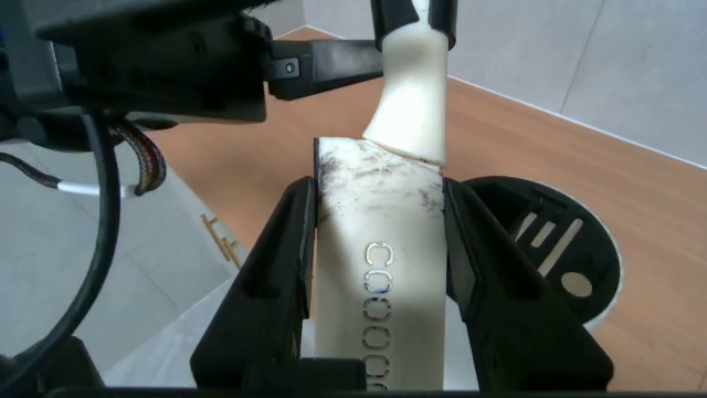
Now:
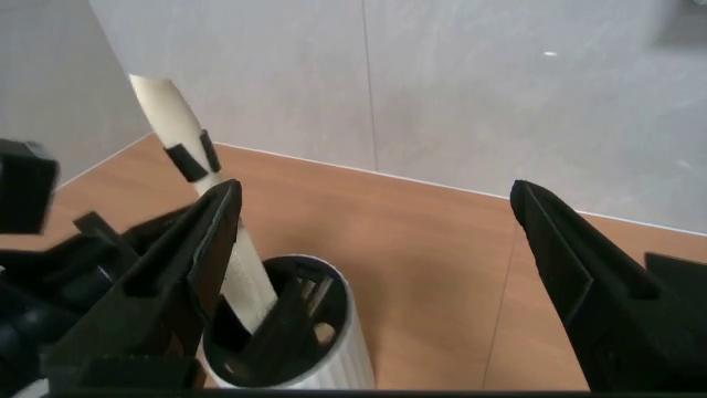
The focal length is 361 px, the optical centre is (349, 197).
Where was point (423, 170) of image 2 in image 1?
[627, 123]
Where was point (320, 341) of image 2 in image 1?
[569, 288]
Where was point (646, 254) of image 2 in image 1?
out of view
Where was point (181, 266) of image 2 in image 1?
on the gripper
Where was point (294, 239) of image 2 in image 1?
[452, 166]
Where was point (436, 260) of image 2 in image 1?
[633, 232]
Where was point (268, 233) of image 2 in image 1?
hidden
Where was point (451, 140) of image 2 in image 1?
[695, 89]
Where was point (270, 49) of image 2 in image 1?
out of view
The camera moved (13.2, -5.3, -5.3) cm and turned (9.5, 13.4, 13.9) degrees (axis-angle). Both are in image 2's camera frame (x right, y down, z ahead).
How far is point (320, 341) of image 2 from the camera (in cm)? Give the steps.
Same point in image 1: (569, 288)
Lens distortion: small
Without the rotation = (569, 288) rotated by (-9.5, -13.4, -13.9) degrees = (494, 297)
Shift in x = 494 - 320 = 174 px
Pixels from centre = 494 - 349 = 145 px
Depth = (focal length * move right - pixels from centre * move ahead) / shift = (361 * 13.2 - 145 * (-5.3)) / 174 = (4765.2 - (-768.5)) / 174 = 5533.7 / 174 = 31.8 cm
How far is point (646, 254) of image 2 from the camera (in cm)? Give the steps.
Same point in image 1: out of view, so can't triangulate
Depth by eye ~ 57.0 cm
